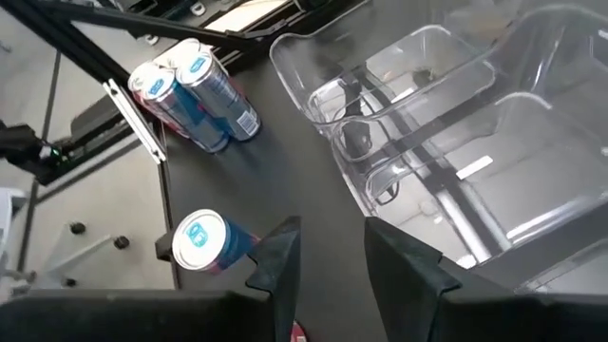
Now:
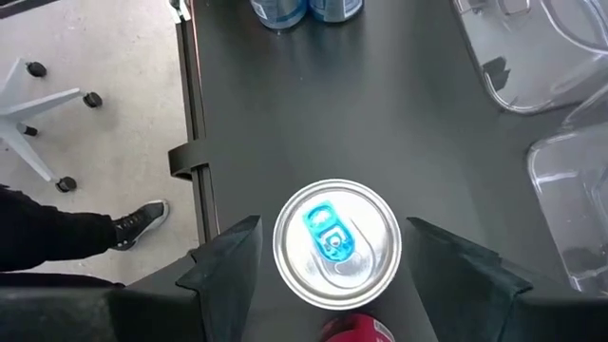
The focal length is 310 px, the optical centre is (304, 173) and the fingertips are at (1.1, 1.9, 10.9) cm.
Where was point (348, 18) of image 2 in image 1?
[252, 135]
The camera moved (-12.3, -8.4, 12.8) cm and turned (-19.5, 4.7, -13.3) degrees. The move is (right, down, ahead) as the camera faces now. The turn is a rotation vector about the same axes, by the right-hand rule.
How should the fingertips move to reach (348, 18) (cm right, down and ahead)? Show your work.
Match in image 1: (252, 135)
Lens distortion: small
Corrected for the turn = (252, 135) rotated by (19.5, -4.7, 13.3) degrees = (243, 1)
Shift in x = 243 − 348 = -105 px
Pixels from centre = 243 − 304 = -61 px
Depth = (focal length × move right − pixels from centre × move ahead) / shift = (310 × (-12.3) − (-61) × 12.8) / (-105) = (-3813 − (-780.8)) / (-105) = -3032.2 / (-105) = 28.9 cm
Right of the camera ≈ 4.1 cm
Down from the camera ≈ -14.6 cm
Offset = (right, down, depth) − fingertips = (4.1, -14.6, 28.9) − (1.1, 1.9, 10.9) = (3.0, -16.5, 18.0) cm
Between the fingers? no
